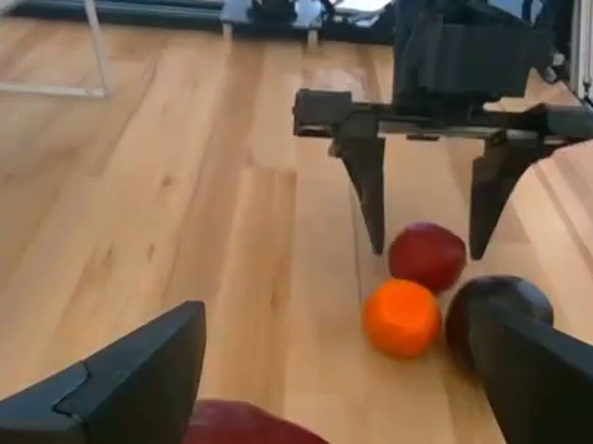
Out of the point at [11, 203] and the point at [324, 431], which one is the farther away? The point at [11, 203], by depth.
Out of the point at [330, 221] and the point at [84, 33], which one is the farther away? The point at [84, 33], by depth.
Out of the point at [362, 9] and the point at [119, 252], which one is the farther away? The point at [362, 9], by depth.
Estimate the distance from the camera to the point at [171, 71]. It's roughly 21.0 inches from the lens.
